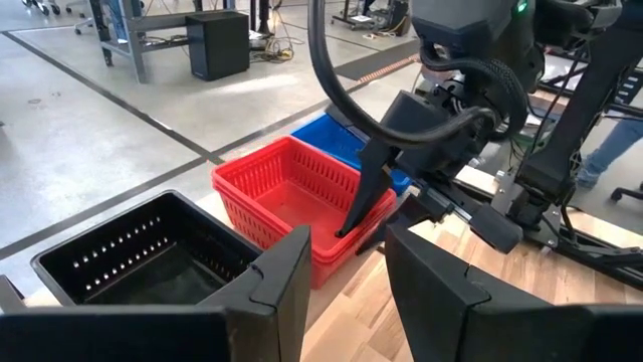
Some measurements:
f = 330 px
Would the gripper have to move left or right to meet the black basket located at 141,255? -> With the gripper as reference, the black basket located at 141,255 sits to the left.
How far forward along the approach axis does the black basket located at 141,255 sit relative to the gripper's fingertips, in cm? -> Measured along the approach axis, the fingertips are short of the black basket located at 141,255 by 15.6 cm.
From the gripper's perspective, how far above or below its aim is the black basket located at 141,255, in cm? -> In the eye-in-hand camera, the up/down gap between the gripper's aim and the black basket located at 141,255 is 10.6 cm down.
